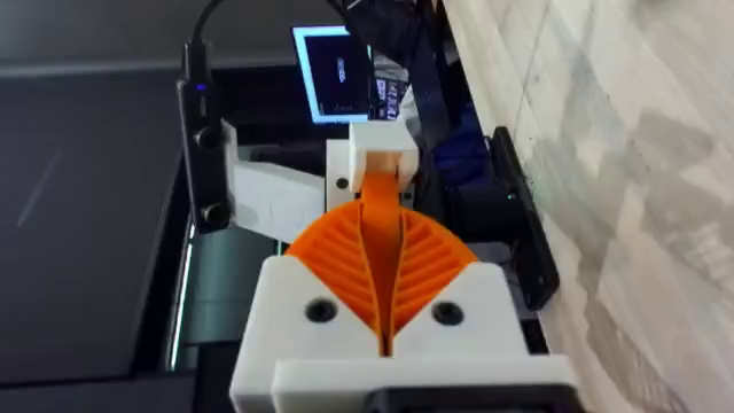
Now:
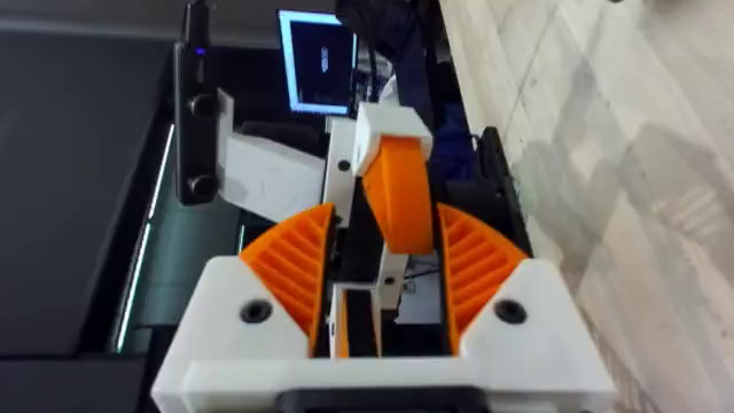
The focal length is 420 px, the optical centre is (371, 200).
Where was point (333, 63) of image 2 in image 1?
[350, 73]
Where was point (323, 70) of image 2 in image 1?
[341, 81]
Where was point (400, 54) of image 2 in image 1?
[411, 59]
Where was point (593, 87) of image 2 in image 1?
[592, 80]
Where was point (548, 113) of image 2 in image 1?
[553, 108]
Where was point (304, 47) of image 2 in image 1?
[320, 60]
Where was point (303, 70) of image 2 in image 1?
[321, 83]
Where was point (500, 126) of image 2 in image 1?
[510, 125]
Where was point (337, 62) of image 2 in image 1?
[354, 72]
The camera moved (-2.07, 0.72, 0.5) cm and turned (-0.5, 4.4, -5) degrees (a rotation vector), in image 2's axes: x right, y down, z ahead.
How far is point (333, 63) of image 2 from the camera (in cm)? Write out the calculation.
Same point in image 1: (350, 73)
Lens distortion: small
Corrected for the turn = (350, 73) rotated by (0.5, -4.4, 5) degrees = (329, 65)
Shift in x = 329 - 333 = -4 px, too small to triangulate
Depth ~ 181.8 cm
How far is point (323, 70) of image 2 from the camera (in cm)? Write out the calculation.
Same point in image 1: (341, 81)
Lens distortion: small
Corrected for the turn = (341, 81) rotated by (0.5, -4.4, 5) degrees = (319, 73)
Shift in x = 319 - 323 = -4 px, too small to triangulate
Depth ~ 186.0 cm
